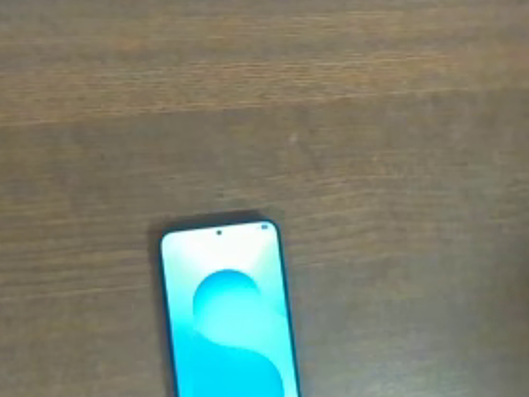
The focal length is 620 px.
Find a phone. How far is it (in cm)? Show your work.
Pixel: (220, 260)
Endpoints: (171, 364), (293, 349)
Size in the image = sqrt((293 - 171)^2 + (364 - 349)^2) = 123 px
Physical size ≈ 7.4 cm
Depth = focal length * physical size / size in the image = 620 * 7.4 / 123 = 37.3 cm
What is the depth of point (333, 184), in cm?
40.7
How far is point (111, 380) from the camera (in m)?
0.370
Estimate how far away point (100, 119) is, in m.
0.383
